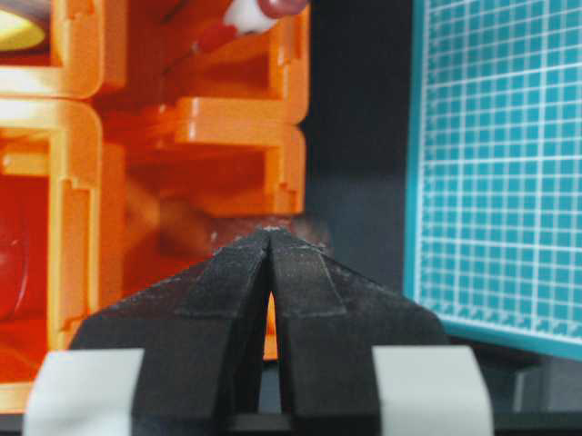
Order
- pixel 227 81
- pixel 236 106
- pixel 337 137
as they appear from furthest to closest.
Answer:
pixel 337 137, pixel 227 81, pixel 236 106

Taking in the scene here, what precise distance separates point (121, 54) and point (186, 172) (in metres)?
0.138

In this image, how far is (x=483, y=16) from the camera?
347mm

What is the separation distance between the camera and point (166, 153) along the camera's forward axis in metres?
0.303

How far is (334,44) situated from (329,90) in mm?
34

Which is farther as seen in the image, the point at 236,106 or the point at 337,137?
the point at 337,137

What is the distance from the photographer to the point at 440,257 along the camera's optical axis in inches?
14.92

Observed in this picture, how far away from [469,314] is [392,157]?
0.384ft

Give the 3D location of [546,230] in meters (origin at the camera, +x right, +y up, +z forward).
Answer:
(0.150, -0.009, 0.325)

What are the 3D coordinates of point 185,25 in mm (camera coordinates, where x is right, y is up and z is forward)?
(-61, 122, 373)

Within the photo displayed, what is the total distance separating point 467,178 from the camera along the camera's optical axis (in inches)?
14.21

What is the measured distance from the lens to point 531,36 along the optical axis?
325mm

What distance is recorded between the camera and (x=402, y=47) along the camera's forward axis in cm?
39.2

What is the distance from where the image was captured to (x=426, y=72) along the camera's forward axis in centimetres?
38.1

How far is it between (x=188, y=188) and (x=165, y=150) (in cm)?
7.8

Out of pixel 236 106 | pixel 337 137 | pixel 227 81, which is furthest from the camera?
pixel 337 137

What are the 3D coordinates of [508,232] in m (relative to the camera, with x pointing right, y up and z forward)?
(0.136, -0.011, 0.343)

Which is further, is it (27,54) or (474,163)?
(474,163)

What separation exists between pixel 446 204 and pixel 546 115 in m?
0.083

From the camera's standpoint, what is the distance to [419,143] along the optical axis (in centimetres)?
38.6

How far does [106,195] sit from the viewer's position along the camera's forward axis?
8.63 inches

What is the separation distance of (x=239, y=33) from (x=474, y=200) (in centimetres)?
18.0
